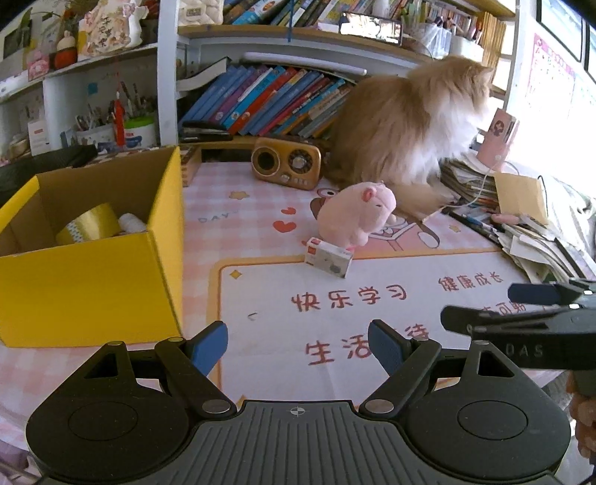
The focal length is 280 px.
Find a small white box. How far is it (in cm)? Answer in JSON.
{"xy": [329, 257], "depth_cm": 31.4}
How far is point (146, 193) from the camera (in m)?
0.328
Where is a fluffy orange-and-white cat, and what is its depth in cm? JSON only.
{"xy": [414, 123], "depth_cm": 44.1}
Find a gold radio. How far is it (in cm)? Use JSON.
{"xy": [286, 168], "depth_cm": 48.5}
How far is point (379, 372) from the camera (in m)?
0.225
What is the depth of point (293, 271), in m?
0.322
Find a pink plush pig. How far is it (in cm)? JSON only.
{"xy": [358, 213], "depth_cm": 31.5}
